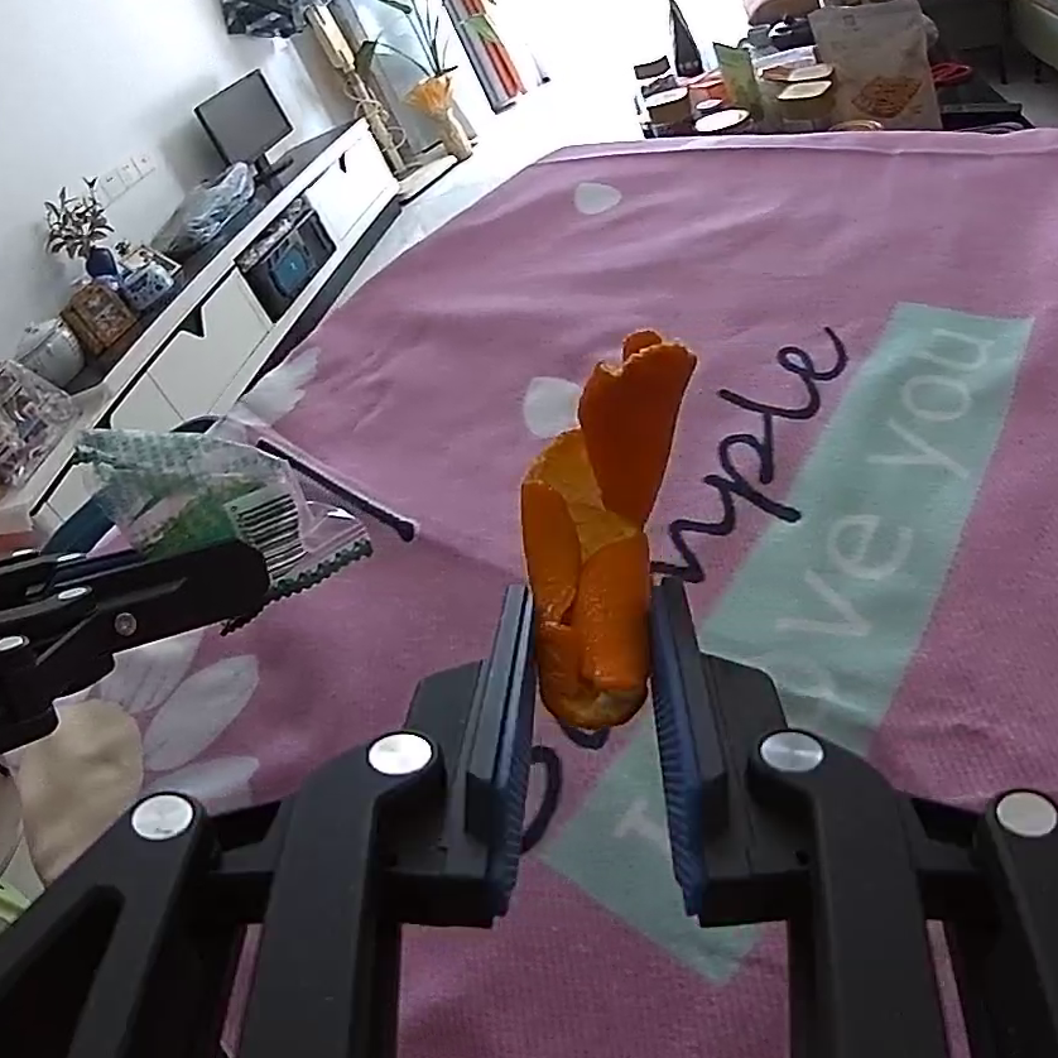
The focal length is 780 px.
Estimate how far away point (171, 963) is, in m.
0.047
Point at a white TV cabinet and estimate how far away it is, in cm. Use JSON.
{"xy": [279, 254], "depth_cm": 218.6}
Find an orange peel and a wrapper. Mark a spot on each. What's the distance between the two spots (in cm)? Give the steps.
Orange peel: at (601, 519), depth ≈ 12.9 cm
Wrapper: at (203, 494), depth ≈ 17.1 cm
Difference in the image plane ≈ 9.5 cm
Depth difference = 17.1 - 12.9 = 4.2 cm
Total distance = √(difference in the image plane² + depth difference²) = √(9.5² + 4.2²) = 10.4 cm
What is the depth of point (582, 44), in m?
3.626
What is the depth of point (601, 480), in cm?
13.2
